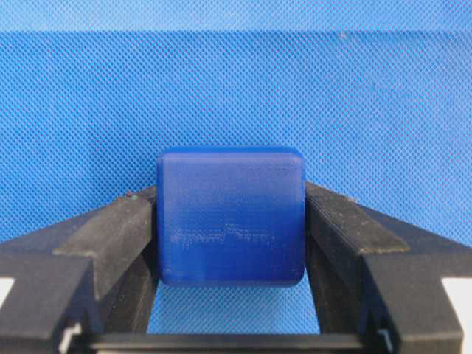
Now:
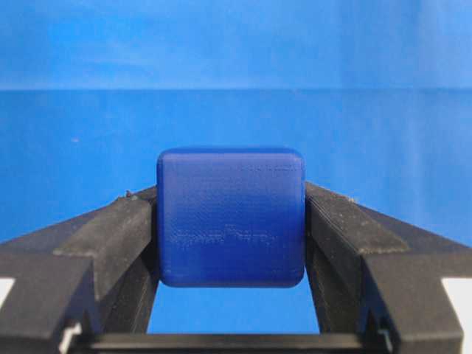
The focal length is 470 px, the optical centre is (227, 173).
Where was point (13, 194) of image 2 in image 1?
out of view
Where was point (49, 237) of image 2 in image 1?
on the gripper
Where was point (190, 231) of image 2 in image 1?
moved
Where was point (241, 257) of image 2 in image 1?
moved
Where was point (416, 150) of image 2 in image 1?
out of view
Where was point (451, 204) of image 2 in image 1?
out of view
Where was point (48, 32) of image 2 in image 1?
out of view
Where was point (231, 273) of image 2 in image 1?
moved
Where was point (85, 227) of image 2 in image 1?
on the gripper
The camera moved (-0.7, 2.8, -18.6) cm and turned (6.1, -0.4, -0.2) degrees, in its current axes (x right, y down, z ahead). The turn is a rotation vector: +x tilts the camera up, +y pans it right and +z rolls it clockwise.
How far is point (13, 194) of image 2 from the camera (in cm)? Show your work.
Match in image 1: out of view, so can't triangulate
Estimated depth: about 35.5 cm
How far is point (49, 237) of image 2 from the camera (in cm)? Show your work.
Match in image 1: it moves with the camera, so can't triangulate
Estimated depth: about 10.4 cm
